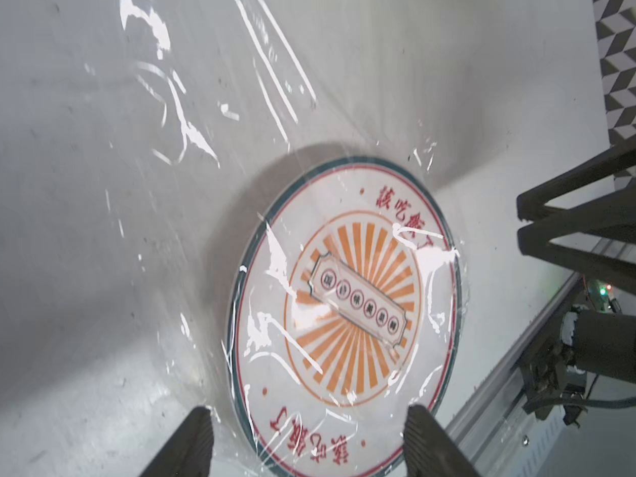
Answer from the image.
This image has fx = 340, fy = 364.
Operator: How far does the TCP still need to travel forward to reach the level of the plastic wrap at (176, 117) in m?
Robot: 0.104 m.
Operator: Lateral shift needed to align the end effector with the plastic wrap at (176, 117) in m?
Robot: 0.048 m to the left.
